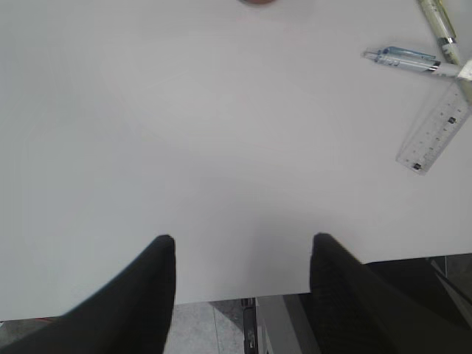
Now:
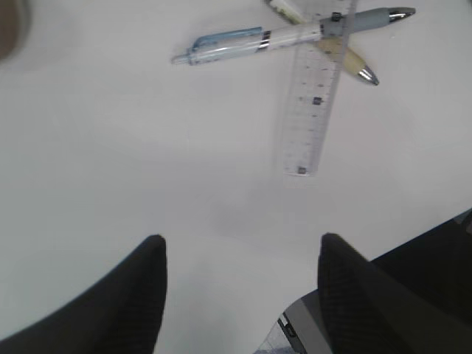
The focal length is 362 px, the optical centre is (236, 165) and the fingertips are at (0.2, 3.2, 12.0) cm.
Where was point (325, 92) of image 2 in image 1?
[460, 116]
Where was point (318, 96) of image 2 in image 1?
[454, 117]
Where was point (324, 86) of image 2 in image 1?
[461, 112]
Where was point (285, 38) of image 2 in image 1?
[447, 70]
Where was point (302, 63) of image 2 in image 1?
[453, 91]
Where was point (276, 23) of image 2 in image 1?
[441, 60]
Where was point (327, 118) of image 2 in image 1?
[452, 135]
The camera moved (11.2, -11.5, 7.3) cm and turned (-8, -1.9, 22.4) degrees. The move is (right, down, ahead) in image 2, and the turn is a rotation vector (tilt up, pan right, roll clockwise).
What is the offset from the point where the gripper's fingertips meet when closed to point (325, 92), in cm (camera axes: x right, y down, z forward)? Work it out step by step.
In image 1: (460, 116)
Lens distortion: small
Corrected for the turn = (460, 116) rotated by (8, 1.9, -22.4) degrees = (439, -28)
Disparity in y = -28 - 92 = -120 px
Pixels from centre = -28 - 165 = -193 px
Depth = (focal length * move down - pixels from centre * move ahead) / disparity = (362 * (-11.5) - (-193) * 7.3) / (-120) = (-4163 - (-1408.9)) / (-120) = -2754.1 / (-120) = 23.0 cm
Right of the camera = (x - centre x) * depth / focal length = (325 - 236) * 23.0 / 362 = 5.7 cm
Down from the camera = (y - centre y) * depth / focal length = (92 - 165) * 23.0 / 362 = -4.6 cm
From the fingertips = (right, down, depth) - fingertips = (5.7, -4.6, 23.0) - (0.2, 3.2, 12.0) = (5.5, -7.8, 11.0) cm
Between the fingers? no
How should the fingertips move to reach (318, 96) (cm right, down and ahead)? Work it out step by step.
In image 1: (454, 117)
Lens distortion: small
Corrected for the turn = (454, 117) rotated by (8, 1.9, -22.4) degrees = (433, -25)
Disparity in y = -25 - 96 = -121 px
Pixels from centre = -25 - 165 = -190 px
Depth = (focal length * move down - pixels from centre * move ahead) / disparity = (362 * (-11.5) - (-190) * 7.3) / (-121) = (-4163 - (-1387)) / (-121) = -2776 / (-121) = 22.9 cm
Right of the camera = (x - centre x) * depth / focal length = (318 - 236) * 22.9 / 362 = 5.2 cm
Down from the camera = (y - centre y) * depth / focal length = (96 - 165) * 22.9 / 362 = -4.4 cm
From the fingertips = (right, down, depth) - fingertips = (5.2, -4.4, 22.9) - (0.2, 3.2, 12.0) = (5.0, -7.6, 10.9) cm
Between the fingers? no
